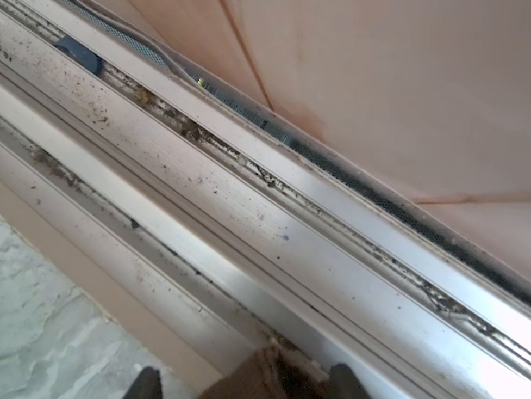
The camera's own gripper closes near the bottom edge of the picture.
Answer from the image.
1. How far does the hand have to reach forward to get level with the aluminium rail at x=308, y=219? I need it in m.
0.069
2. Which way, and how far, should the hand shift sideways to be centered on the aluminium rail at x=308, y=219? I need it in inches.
right: 1.2
